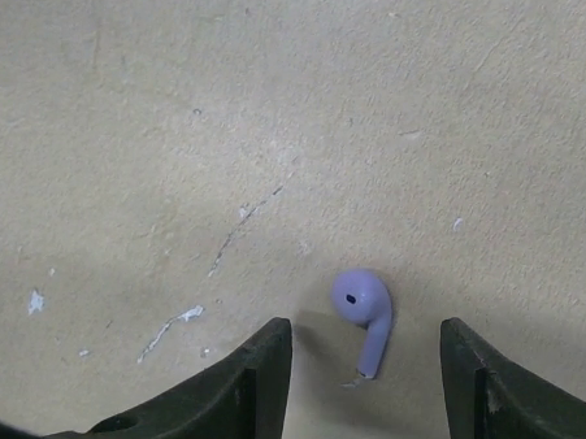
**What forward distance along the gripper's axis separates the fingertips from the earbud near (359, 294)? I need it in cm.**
Around 0.8 cm to go.

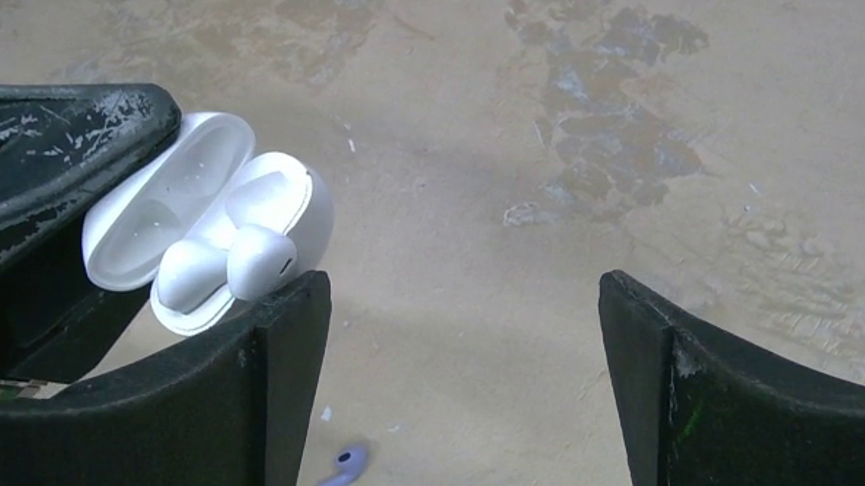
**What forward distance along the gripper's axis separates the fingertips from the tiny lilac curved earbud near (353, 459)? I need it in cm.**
Around 0.5 cm to go.

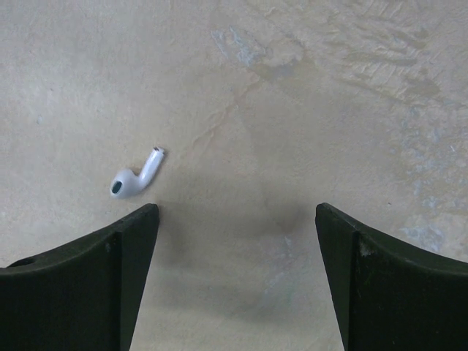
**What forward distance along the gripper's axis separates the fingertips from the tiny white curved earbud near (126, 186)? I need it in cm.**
Around 1.0 cm to go.

